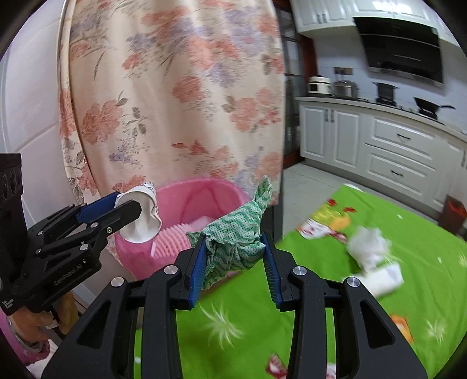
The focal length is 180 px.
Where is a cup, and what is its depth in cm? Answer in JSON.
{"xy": [143, 216], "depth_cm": 15.3}
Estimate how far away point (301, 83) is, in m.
1.85
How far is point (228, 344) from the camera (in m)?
0.16
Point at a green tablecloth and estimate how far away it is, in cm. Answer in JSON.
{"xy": [263, 321], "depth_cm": 18.6}
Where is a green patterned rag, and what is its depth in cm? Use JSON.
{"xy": [236, 236], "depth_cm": 10.8}
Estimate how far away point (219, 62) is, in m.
0.41
